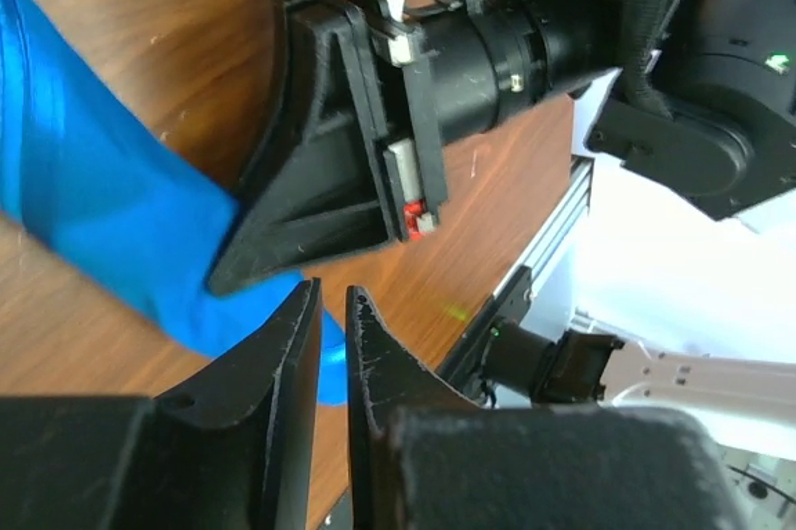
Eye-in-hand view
How far past the fingertips, in the pointing direction, is the blue cloth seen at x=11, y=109 (cm)? No need to be exact.
Answer: Around 4 centimetres forward.
Find the left/right offset of the blue cloth relative to the tips of the gripper. Measure in cm. No need to be exact.
Answer: I'd say 9 centimetres left.
